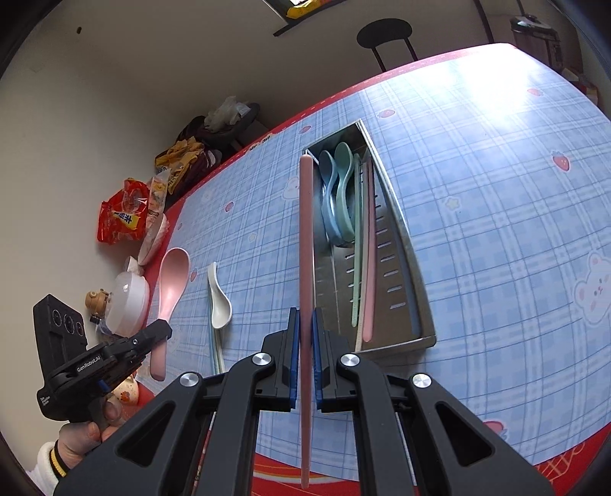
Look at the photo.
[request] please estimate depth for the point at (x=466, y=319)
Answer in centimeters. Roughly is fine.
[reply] about 15 centimeters
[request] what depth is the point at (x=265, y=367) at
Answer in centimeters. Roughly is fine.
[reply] about 8 centimeters
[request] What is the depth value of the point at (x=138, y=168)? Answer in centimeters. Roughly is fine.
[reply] about 88 centimeters
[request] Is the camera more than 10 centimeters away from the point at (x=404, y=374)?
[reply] yes
